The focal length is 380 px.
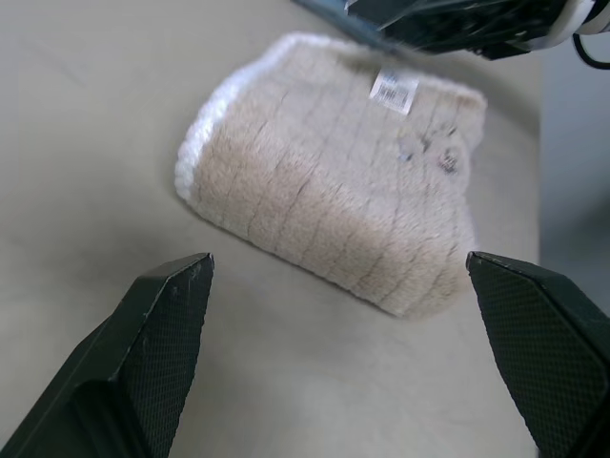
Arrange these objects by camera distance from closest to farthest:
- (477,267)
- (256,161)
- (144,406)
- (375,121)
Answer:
1. (144,406)
2. (477,267)
3. (256,161)
4. (375,121)

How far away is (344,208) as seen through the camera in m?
0.14

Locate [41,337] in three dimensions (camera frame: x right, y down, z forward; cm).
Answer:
(-8.9, 3.6, 12.5)

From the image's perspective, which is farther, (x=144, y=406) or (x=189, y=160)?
(x=189, y=160)

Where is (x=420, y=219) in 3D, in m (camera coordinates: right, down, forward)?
(0.046, -0.004, 0.151)

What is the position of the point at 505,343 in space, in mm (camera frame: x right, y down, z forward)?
(45, 25, 84)

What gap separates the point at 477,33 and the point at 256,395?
212mm

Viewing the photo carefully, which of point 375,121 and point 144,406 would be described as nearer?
point 144,406

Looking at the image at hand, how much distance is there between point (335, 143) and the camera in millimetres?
162

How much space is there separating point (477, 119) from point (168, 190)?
0.17 m

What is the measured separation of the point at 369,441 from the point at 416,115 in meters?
0.16

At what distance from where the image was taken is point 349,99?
7.70 inches

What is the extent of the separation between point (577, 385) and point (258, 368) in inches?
3.91

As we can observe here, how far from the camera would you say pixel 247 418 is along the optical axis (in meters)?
0.12

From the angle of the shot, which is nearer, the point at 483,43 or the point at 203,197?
the point at 203,197

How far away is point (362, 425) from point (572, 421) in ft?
0.32

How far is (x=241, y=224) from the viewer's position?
6.17 inches

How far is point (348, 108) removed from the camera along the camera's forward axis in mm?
190

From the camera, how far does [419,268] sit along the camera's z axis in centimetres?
15.0

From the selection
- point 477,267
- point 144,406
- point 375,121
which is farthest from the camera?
point 375,121

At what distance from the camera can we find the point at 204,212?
0.524 ft

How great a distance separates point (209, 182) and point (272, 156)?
2.8 centimetres

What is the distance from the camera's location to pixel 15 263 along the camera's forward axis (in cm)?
13.5
